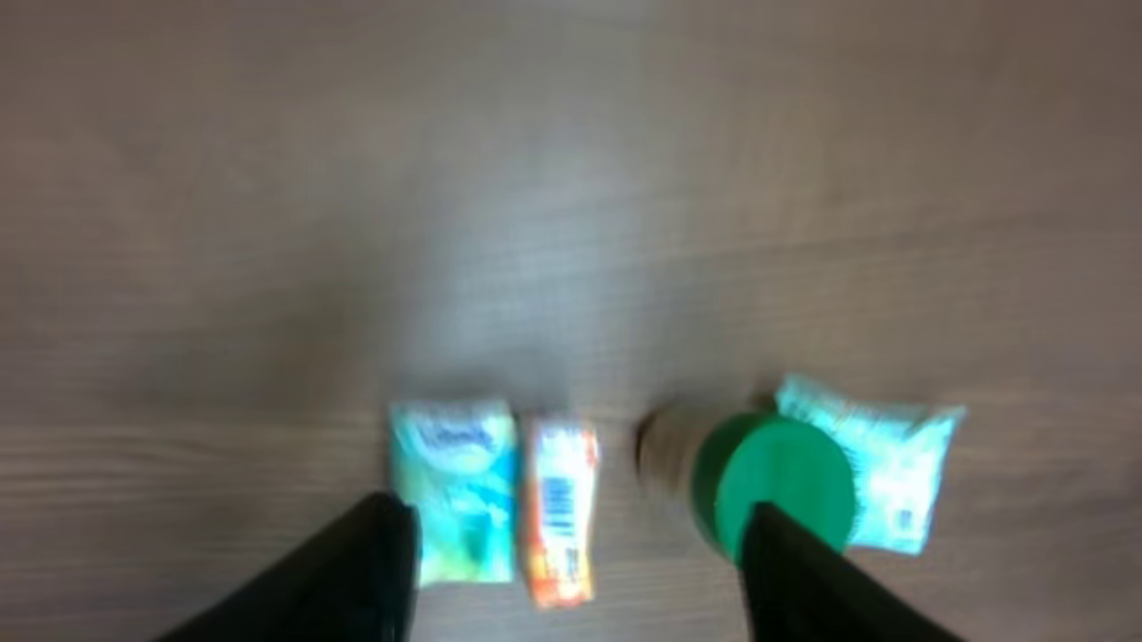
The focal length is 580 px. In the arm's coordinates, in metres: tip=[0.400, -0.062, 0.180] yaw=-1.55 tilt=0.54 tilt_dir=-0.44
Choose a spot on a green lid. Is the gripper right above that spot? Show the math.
Green lid: at (771, 460)
Spot straight below the gripper: (475, 411)
Offset right in the image ≈ 0.108 m
Offset up in the image ≈ -0.015 m
Image right, in the arm's axes = (cos(yaw), sin(yaw)) = (cos(-1.55), sin(-1.55)) = (0.021, -1.000)
Image up, in the arm's axes = (-sin(yaw), cos(yaw)) = (1.000, 0.021)
Move = offset right * image right + offset up * image up = 0.108 * (0.021, -1.000) + (-0.015) * (1.000, 0.021) = (-0.013, -0.108) m
Goal = tip + move = (0.400, -0.062) + (-0.013, -0.108) = (0.387, -0.170) m
Distance to move = sqrt((-0.013)^2 + (-0.108)^2) = 0.109 m
Lined up (within 0.02 m)? 0.109 >= 0.02, so no
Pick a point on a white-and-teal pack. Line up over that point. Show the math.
White-and-teal pack: at (454, 437)
Spot straight below the gripper: (475, 411)
Offset right in the image ≈ -0.009 m
Offset up in the image ≈ -0.010 m
Image right, in the arm's axes = (cos(yaw), sin(yaw)) = (cos(-1.55), sin(-1.55)) = (0.021, -1.000)
Image up, in the arm's axes = (-sin(yaw), cos(yaw)) = (1.000, 0.021)
Move = offset right * image right + offset up * image up = -0.009 * (0.021, -1.000) + (-0.010) * (1.000, 0.021) = (-0.010, 0.009) m
Goal = tip + move = (0.400, -0.062) + (-0.010, 0.009) = (0.390, -0.053) m
Distance to move = sqrt((-0.010)^2 + 0.009^2) = 0.013 m
Already lined up (within 0.02 m)? 0.013 < 0.02, so yes
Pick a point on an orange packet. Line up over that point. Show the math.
Orange packet: at (564, 444)
Spot straight below the gripper: (475, 411)
Offset right in the image ≈ 0.034 m
Offset up in the image ≈ -0.012 m
Image right, in the arm's axes = (cos(yaw), sin(yaw)) = (cos(-1.55), sin(-1.55)) = (0.021, -1.000)
Image up, in the arm's axes = (-sin(yaw), cos(yaw)) = (1.000, 0.021)
Move = offset right * image right + offset up * image up = 0.034 * (0.021, -1.000) + (-0.012) * (1.000, 0.021) = (-0.011, -0.034) m
Goal = tip + move = (0.400, -0.062) + (-0.011, -0.034) = (0.389, -0.096) m
Distance to move = sqrt((-0.011)^2 + (-0.034)^2) = 0.036 m
Already lined up (within 0.02 m)? 0.036 >= 0.02, so no
